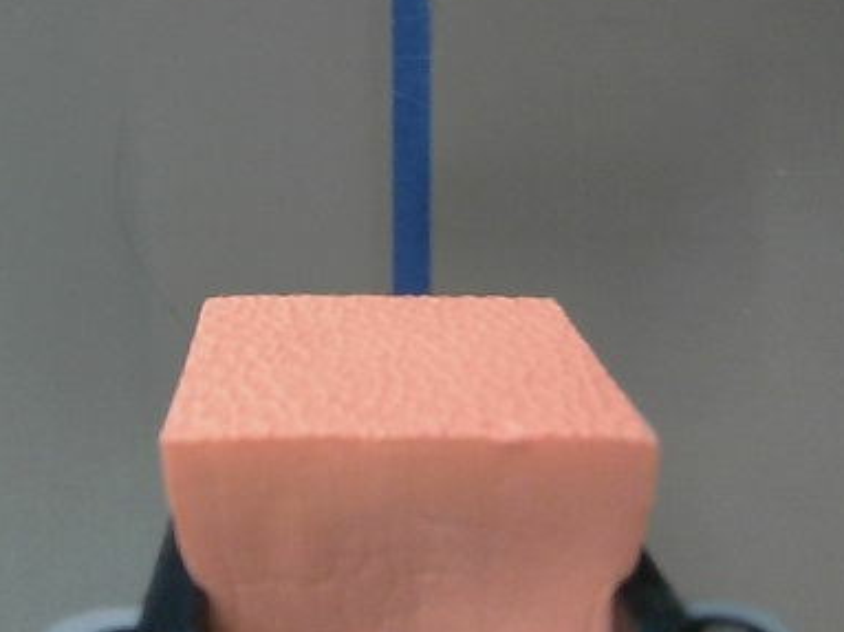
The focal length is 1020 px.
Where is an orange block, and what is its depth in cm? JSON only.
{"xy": [410, 476], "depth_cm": 12.4}
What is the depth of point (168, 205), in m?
0.268
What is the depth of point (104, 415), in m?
0.272
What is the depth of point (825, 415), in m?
0.258
